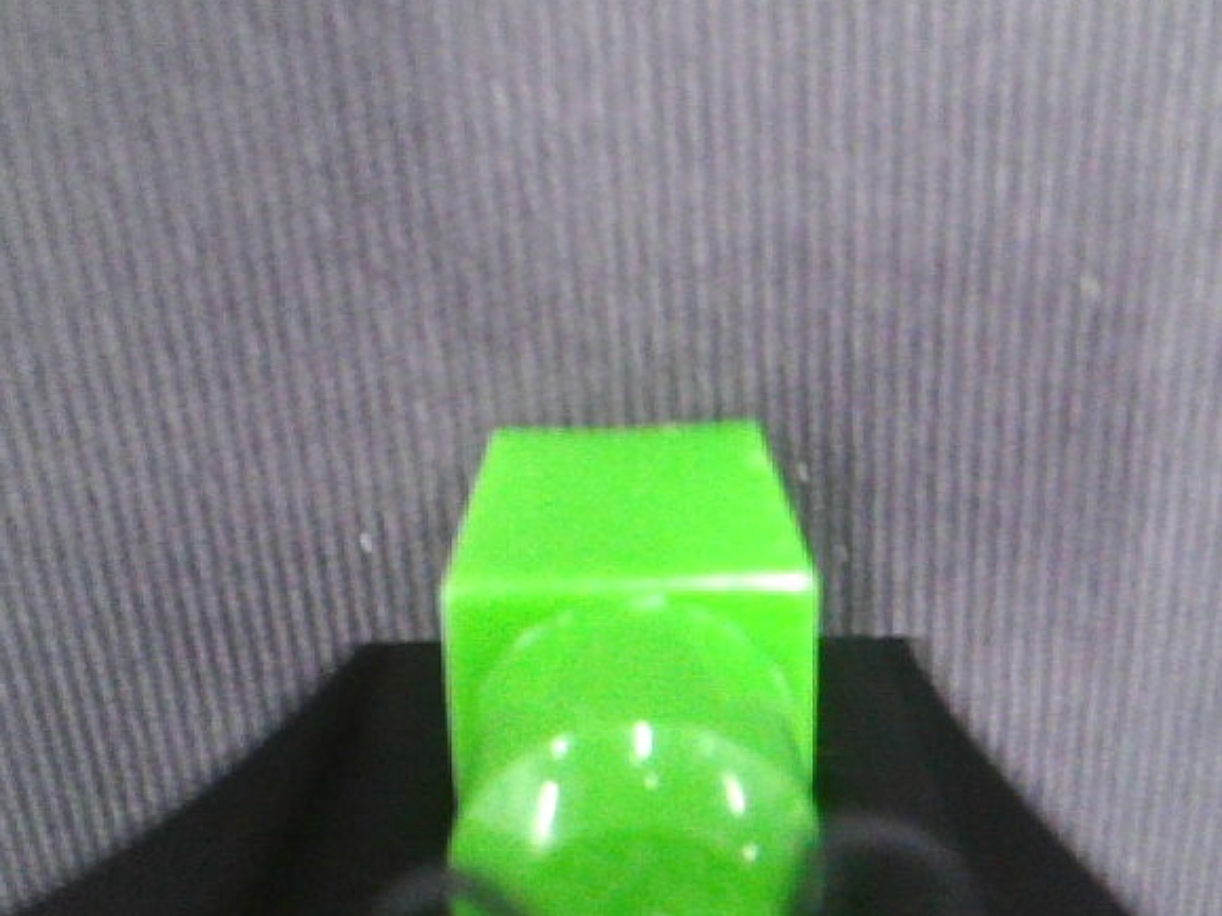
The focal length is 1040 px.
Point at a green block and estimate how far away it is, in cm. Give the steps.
Pixel: (629, 585)
Endpoints: (448, 694), (813, 694)
Apparent size = 813 - 448 = 365 px
Real size ≈ 3.0 cm
Depth = focal length × real size / apparent size = 1040 × 3.0 / 365 = 8.5 cm
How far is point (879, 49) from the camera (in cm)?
10.9
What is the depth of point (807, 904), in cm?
7.4
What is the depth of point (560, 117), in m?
0.11
